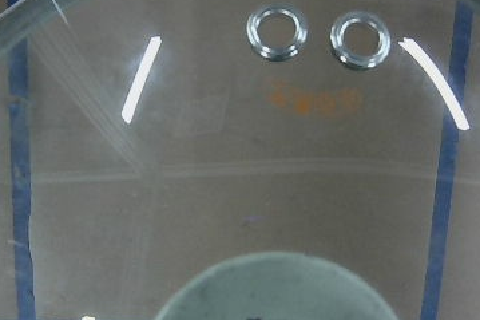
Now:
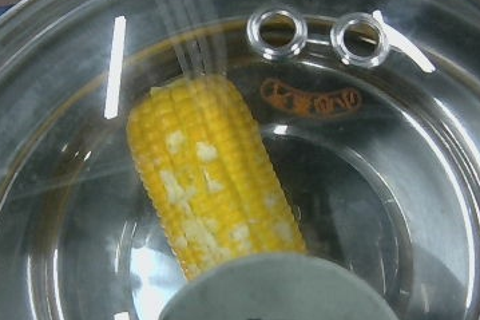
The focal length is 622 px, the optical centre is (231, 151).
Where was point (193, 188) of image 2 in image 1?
out of view
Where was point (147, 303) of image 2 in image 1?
out of view
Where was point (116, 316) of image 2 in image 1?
out of view
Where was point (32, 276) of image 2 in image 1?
out of view
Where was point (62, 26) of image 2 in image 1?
out of view
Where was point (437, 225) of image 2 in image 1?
out of view
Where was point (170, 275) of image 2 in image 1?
out of view
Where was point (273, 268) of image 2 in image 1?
moved
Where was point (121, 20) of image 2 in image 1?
out of view
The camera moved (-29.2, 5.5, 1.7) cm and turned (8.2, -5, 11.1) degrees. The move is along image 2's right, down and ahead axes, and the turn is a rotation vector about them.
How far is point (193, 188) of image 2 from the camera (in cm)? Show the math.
Same point in image 1: out of view, so can't triangulate
Estimated depth ~ 22.7 cm
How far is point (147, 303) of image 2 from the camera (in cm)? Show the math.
Same point in image 1: out of view, so can't triangulate
Estimated depth ~ 28.4 cm
